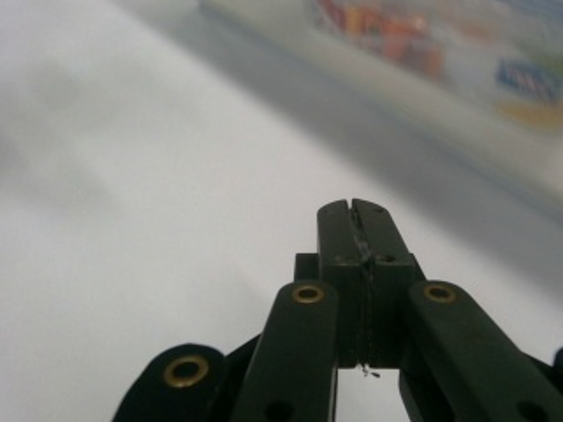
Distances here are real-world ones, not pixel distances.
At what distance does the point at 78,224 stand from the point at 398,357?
0.652ft

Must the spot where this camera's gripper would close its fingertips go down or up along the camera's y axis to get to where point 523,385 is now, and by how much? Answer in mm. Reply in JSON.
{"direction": "down", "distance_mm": 17}

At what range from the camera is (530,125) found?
0.641 feet

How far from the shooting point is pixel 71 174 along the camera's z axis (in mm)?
241

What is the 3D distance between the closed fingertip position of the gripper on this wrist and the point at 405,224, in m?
0.092

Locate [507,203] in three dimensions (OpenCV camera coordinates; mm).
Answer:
(117, -4, 188)

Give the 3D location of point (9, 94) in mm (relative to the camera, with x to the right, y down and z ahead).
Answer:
(-191, -83, 288)

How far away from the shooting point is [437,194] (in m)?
0.198

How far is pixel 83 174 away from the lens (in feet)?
0.786

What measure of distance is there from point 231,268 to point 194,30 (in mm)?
207

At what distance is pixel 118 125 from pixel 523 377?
26.2 cm

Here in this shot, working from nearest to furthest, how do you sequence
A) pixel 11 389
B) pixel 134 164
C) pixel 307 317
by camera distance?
pixel 307 317, pixel 11 389, pixel 134 164

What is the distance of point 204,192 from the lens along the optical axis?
0.725ft

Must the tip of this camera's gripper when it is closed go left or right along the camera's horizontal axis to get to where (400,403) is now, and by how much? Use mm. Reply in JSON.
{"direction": "right", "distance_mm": 29}

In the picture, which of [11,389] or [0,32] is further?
[0,32]

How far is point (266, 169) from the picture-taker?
22.4 cm

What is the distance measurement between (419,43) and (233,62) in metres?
0.131

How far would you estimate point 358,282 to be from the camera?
3.07 inches

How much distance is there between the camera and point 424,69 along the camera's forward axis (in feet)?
0.765

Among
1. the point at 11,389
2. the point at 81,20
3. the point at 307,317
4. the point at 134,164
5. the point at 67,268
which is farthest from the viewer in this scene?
the point at 81,20

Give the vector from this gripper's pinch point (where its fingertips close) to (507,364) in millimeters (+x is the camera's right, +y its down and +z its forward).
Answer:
(13, 16, -59)

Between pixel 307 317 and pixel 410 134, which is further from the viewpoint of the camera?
pixel 410 134

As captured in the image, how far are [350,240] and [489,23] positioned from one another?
0.801ft

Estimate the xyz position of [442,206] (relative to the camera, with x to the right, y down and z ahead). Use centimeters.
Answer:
(8.4, -0.2, 19.3)

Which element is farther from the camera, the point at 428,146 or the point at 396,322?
the point at 428,146

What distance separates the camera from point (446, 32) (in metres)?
0.250

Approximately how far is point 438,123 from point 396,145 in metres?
0.026
